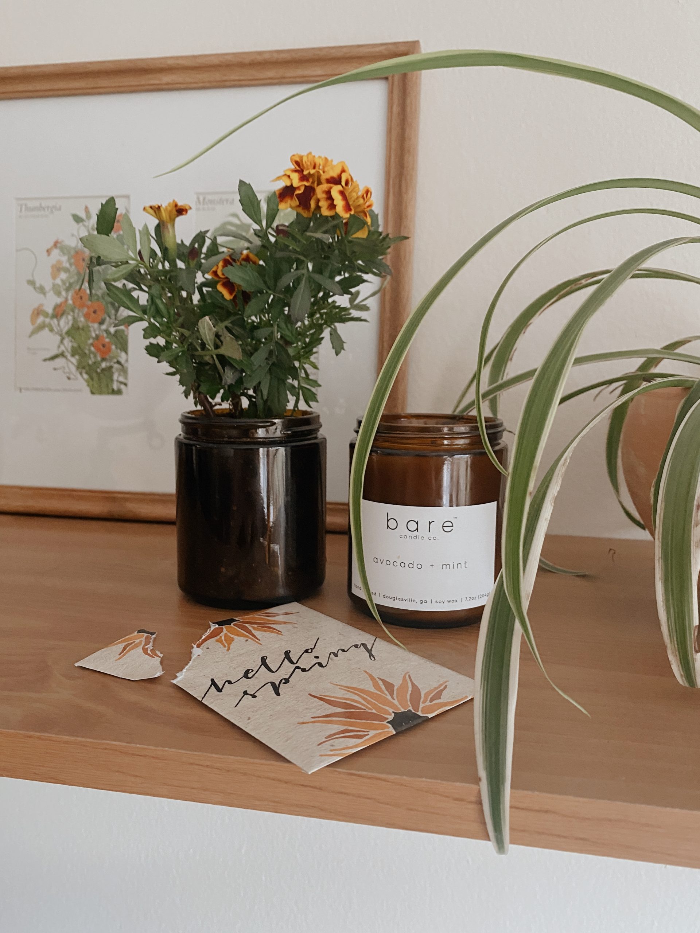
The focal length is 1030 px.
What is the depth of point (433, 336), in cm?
66.2
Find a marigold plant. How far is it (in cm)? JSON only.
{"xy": [247, 287], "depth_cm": 48.7}
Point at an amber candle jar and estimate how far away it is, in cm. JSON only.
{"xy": [430, 519], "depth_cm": 47.9}
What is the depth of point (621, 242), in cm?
63.2
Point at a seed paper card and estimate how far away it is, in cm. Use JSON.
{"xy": [315, 684], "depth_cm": 43.3}
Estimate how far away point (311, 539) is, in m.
0.53
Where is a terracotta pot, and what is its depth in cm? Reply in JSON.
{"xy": [647, 444], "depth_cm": 52.0}
